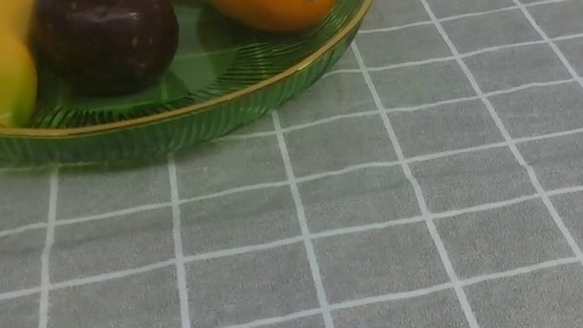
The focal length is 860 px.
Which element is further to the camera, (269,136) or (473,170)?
(269,136)

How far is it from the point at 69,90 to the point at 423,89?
0.172 meters

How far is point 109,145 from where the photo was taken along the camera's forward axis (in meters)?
0.361

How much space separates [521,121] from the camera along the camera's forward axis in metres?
0.381

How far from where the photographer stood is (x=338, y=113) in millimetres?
403

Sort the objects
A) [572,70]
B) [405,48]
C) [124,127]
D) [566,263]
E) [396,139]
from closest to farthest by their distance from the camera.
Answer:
[566,263] → [124,127] → [396,139] → [572,70] → [405,48]

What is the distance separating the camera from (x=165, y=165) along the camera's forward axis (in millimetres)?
383

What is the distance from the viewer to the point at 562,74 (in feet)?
1.342

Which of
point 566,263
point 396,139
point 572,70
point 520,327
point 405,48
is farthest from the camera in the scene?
point 405,48

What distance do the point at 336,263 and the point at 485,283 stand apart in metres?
0.056

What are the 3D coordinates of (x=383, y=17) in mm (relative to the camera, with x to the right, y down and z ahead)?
(50, -79, 473)

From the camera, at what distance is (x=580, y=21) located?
1.467 feet

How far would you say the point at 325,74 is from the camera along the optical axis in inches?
16.98

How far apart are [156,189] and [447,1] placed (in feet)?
0.677

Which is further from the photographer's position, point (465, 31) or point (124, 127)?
point (465, 31)

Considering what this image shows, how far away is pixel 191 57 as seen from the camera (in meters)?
0.457

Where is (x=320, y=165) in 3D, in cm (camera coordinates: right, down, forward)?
(1.2, 0.1, 37.1)

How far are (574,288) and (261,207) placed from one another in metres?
0.128

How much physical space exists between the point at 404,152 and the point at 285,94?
0.058m

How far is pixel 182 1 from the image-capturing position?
0.509m

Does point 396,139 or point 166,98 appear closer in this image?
point 396,139

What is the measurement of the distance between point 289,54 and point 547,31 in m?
0.133

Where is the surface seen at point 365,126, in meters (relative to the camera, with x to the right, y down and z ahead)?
(0.033, -0.017, 0.392)
